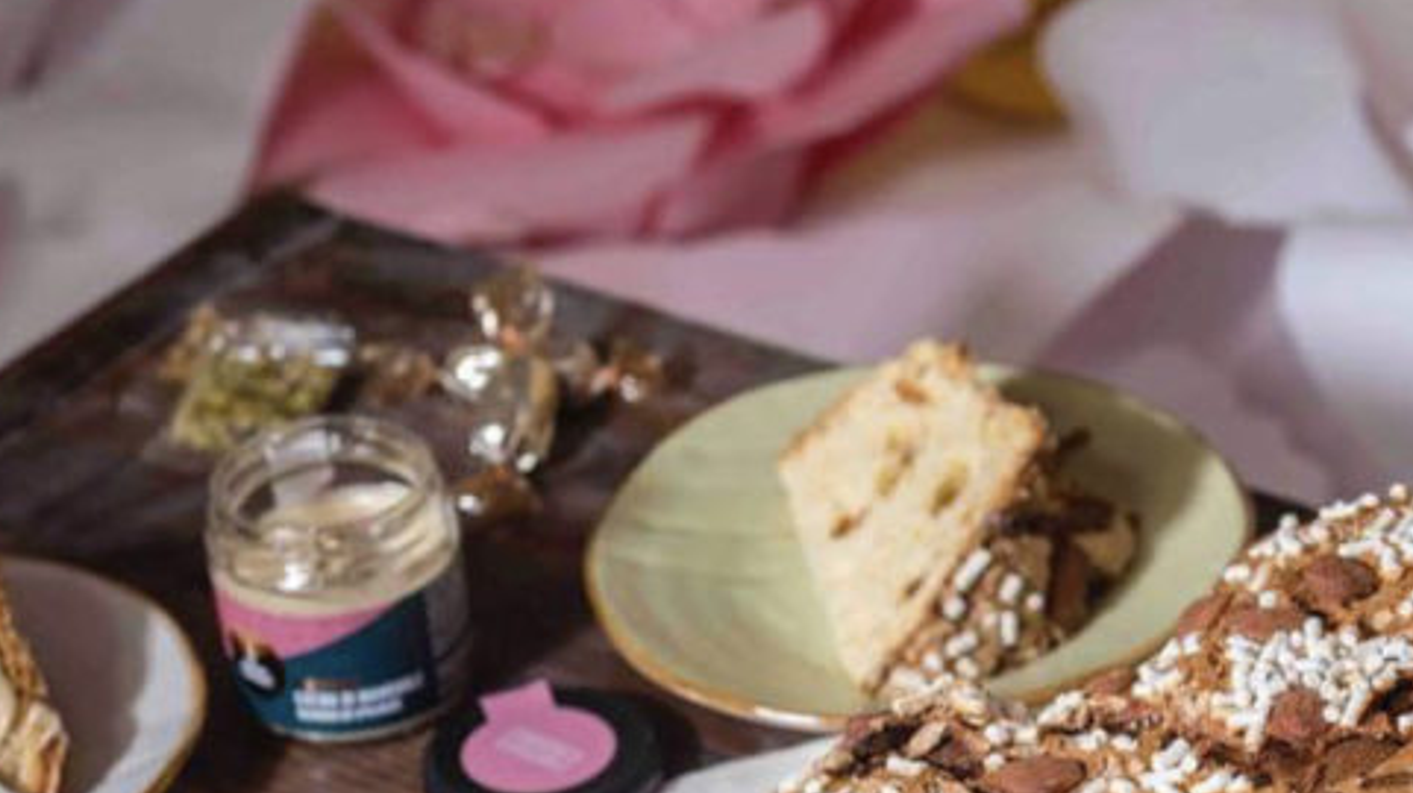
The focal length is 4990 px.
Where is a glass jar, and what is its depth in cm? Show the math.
Position in the image: (339, 580)
Endpoints: (306, 421), (371, 735)
Apparent size = √((371 - 306)² + (735 - 421)²) = 321 px
Physical size ≈ 7.5 cm
Depth = focal length · physical size / apparent size = 4990 · 7.5 / 321 = 116.6 cm
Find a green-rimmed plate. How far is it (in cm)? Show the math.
Position in the image: (759, 588)
Endpoints: (588, 583), (1244, 506)
Apparent size = √((1244 - 588)² + (583 - 506)²) = 661 px
Physical size ≈ 15.9 cm
Depth = focal length · physical size / apparent size = 4990 · 15.9 / 661 = 120.0 cm
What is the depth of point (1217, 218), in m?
1.479
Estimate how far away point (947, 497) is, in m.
1.160
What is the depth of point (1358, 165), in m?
1.438
